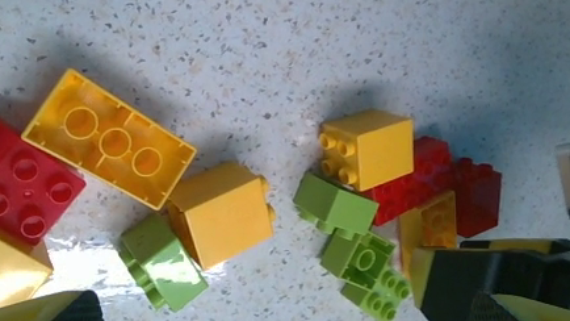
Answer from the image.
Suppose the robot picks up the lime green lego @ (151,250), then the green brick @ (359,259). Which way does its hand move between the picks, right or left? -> Right
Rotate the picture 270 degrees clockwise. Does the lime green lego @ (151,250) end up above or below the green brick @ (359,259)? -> Below
